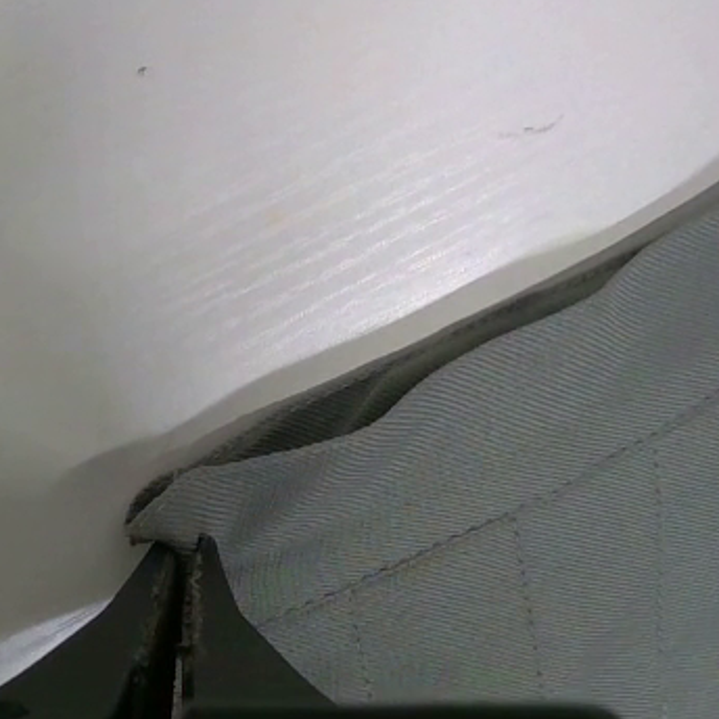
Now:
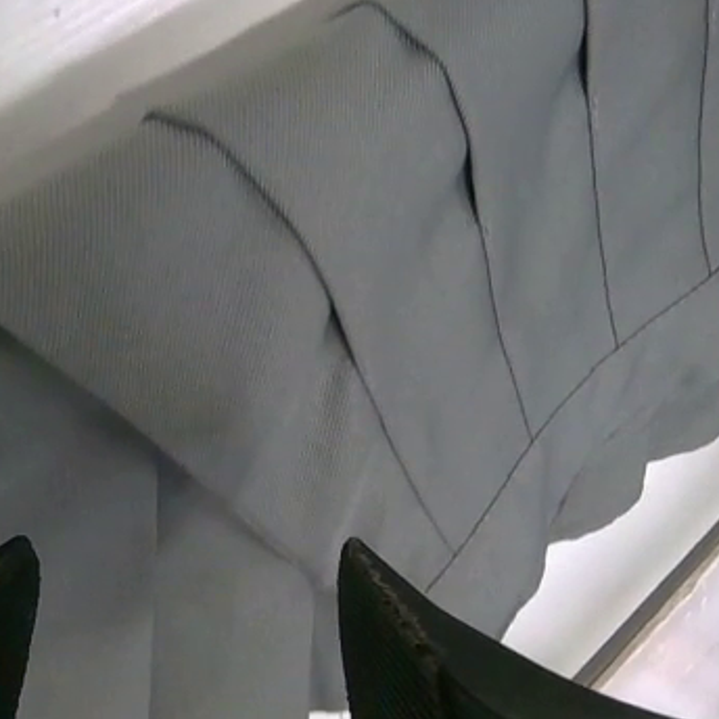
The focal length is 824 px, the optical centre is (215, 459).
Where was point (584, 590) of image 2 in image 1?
out of view
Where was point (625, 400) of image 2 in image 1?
out of view
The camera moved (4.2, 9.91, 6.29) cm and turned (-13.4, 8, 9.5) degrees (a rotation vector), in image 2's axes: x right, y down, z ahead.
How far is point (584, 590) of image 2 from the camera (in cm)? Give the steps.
Match in image 1: out of view, so can't triangulate
Depth ≈ 35.7 cm
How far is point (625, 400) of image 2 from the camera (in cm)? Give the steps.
Match in image 1: out of view, so can't triangulate
Depth ≈ 27.3 cm
